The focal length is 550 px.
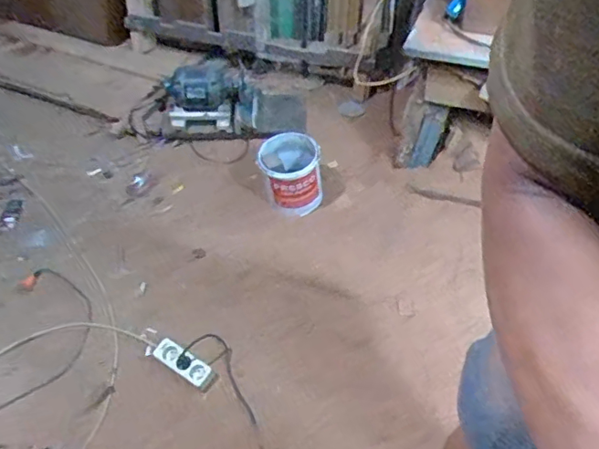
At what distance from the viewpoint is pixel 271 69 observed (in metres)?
2.228

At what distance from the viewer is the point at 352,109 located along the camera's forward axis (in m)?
2.045

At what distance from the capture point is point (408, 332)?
4.678ft

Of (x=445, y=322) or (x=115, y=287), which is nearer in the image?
(x=445, y=322)

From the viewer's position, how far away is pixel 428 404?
128.3 cm

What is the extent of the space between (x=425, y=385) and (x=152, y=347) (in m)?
0.705

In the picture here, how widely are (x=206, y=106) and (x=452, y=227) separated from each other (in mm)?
974

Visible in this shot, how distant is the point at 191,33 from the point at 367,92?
0.833 meters

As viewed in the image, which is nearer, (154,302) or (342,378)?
(342,378)

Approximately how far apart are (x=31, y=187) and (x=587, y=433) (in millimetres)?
2146

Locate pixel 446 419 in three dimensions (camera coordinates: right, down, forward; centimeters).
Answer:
(33.7, 44.6, 124.8)

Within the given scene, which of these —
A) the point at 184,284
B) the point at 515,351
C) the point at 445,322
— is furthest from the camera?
the point at 184,284

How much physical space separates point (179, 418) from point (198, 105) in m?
1.117

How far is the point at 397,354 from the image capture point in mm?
1389

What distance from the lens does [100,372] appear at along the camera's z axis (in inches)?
55.29

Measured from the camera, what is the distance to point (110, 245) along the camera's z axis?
1.773 metres

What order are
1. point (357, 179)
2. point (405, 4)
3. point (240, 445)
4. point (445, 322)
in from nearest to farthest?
point (240, 445)
point (445, 322)
point (357, 179)
point (405, 4)

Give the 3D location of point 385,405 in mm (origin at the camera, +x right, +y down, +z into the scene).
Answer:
(206, 432, 1299)

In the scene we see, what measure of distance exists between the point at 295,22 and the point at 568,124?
209.1 centimetres

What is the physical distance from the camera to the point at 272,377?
1.367 metres

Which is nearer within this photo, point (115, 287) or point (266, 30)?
point (115, 287)

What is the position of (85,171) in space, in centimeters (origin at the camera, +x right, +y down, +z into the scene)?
(-79.4, -19.8, 202.2)

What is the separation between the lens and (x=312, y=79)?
7.319ft
